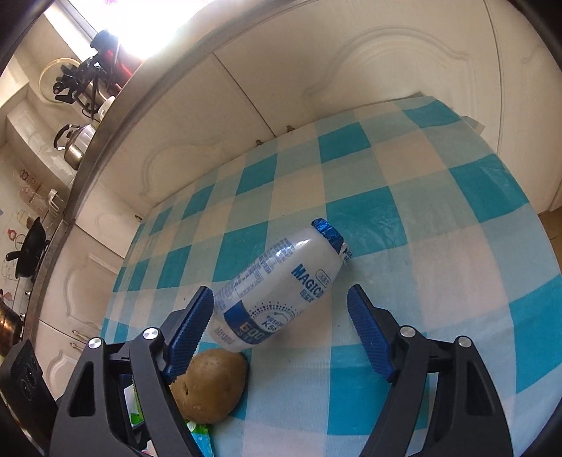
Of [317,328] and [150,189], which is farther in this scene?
[150,189]

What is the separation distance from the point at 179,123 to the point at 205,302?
0.976ft

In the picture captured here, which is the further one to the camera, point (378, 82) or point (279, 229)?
point (378, 82)

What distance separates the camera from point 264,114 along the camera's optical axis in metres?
0.271

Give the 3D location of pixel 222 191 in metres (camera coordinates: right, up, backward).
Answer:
(-0.082, 0.056, -0.284)

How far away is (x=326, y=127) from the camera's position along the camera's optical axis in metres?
0.248

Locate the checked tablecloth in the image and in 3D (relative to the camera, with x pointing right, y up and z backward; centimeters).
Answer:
(404,218), at (8.5, 1.0, -13.3)

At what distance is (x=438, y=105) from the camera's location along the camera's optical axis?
6.66 inches

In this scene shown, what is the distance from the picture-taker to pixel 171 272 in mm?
239

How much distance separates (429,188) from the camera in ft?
0.436

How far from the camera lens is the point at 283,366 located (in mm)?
118

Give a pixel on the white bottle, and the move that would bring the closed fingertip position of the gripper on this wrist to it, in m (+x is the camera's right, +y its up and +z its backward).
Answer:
(281, 292), offset (-0.002, 0.006, 0.021)

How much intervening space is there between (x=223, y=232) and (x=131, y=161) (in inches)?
11.56

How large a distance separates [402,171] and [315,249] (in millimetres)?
110

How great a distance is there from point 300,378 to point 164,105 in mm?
366

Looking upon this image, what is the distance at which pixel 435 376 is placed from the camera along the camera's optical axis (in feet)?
0.234

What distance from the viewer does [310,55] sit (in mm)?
195

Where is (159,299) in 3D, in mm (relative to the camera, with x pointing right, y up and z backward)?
(-150, -80, -224)

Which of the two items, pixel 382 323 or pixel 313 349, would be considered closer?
pixel 382 323
